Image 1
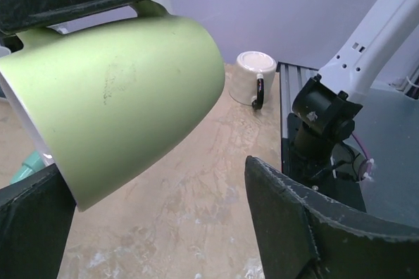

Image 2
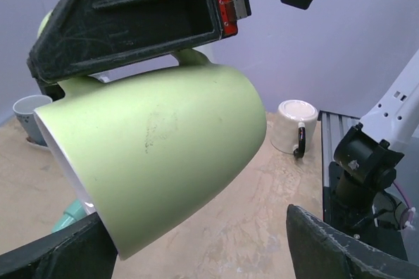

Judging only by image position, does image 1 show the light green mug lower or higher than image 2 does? higher
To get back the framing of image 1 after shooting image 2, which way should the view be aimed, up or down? down
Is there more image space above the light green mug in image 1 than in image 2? no
